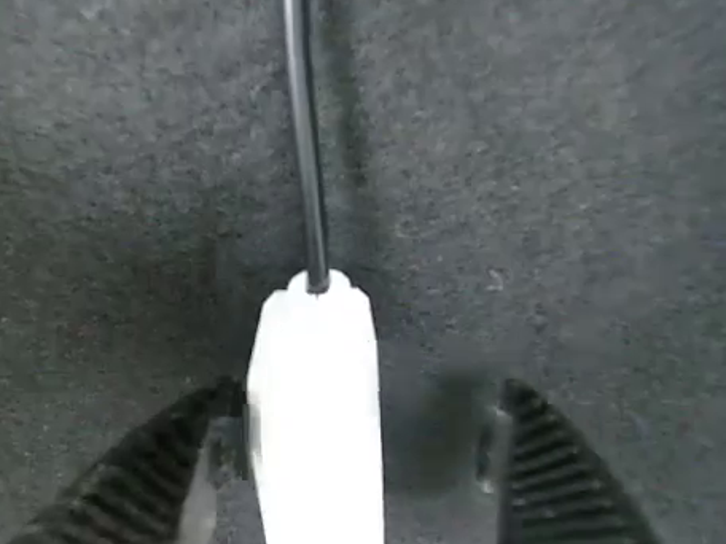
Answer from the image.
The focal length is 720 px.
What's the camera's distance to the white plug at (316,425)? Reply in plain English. It's 12.0 centimetres away.
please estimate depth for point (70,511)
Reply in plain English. The depth is 9.1 centimetres.
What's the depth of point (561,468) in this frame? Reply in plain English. Close to 10.6 centimetres.
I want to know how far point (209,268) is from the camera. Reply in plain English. Its depth is about 13.0 centimetres.
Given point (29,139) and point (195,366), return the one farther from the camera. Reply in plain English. I'd go with point (195,366).
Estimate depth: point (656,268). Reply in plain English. Approximately 13.0 centimetres.
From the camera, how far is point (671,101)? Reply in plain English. The depth is 11.5 centimetres.
